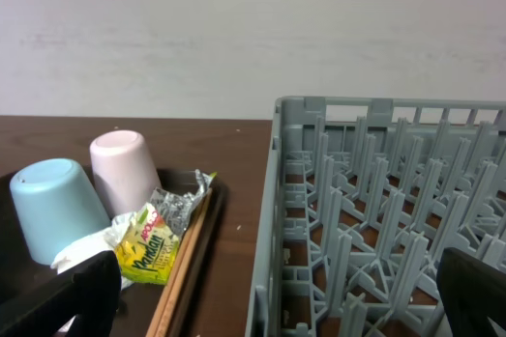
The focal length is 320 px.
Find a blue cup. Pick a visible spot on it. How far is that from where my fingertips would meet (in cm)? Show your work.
Where the fingertips would meet: pixel (278, 277), depth ≈ 9.5 cm
Blue cup: pixel (61, 211), depth ≈ 27.8 cm
Forward = object depth - fingertip depth = 27.8 - 9.5 = 18.3 cm
Right of the fingertips ≈ -19.4 cm
Down from the fingertips ≈ 1.0 cm
Straight-line distance = sqrt(forward^2 + right^2 + down^2) = sqrt(18.3^2 + (-19.4)^2 + 1.0^2) = 26.7 cm
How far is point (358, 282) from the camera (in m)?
0.27
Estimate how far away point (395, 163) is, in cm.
42.5
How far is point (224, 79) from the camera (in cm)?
57.7
